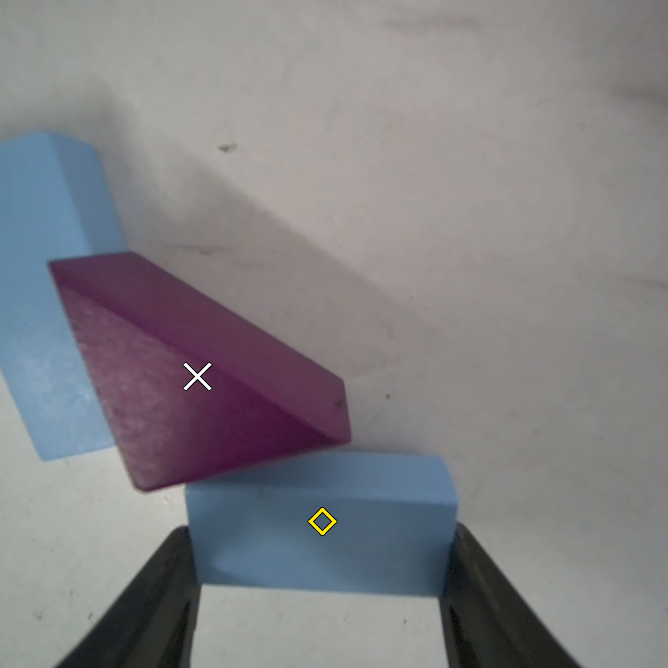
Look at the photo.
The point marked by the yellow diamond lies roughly 16 mm from the fingertips.
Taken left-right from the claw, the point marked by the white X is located 22 mm to the left.
